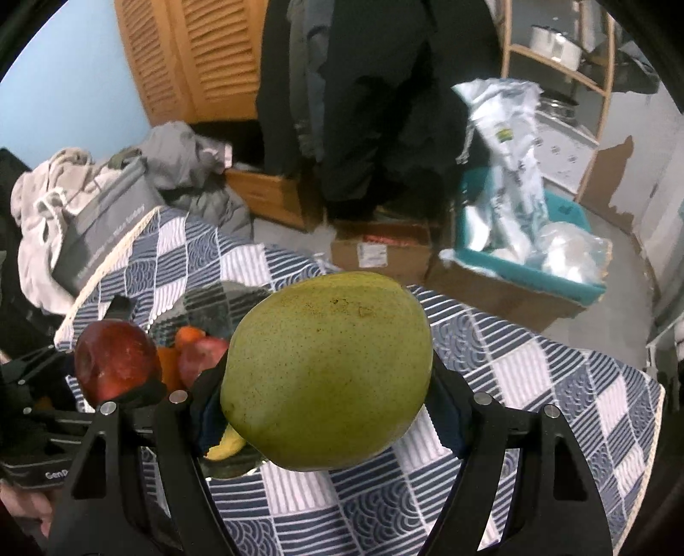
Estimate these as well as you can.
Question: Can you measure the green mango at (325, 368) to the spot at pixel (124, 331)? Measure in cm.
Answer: around 14.9 cm

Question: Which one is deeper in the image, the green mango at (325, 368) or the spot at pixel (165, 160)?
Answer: the spot at pixel (165, 160)

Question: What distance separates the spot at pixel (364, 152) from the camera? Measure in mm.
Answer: around 468 mm

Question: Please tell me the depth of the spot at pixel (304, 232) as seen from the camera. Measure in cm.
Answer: around 92.5 cm

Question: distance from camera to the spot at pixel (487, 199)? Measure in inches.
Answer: around 16.7 in

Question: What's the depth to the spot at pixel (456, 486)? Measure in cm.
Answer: around 4.5 cm

